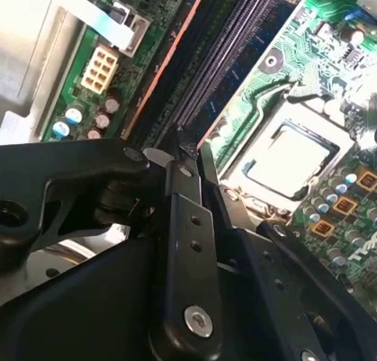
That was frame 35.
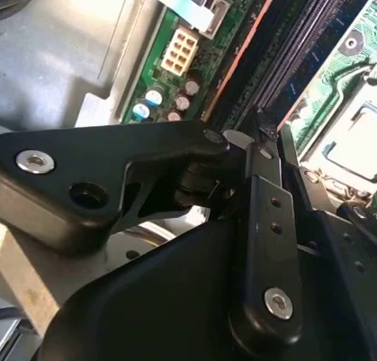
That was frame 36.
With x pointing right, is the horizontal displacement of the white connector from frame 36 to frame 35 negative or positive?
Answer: negative
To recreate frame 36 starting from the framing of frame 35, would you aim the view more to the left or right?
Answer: left
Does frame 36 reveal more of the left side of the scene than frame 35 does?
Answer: yes
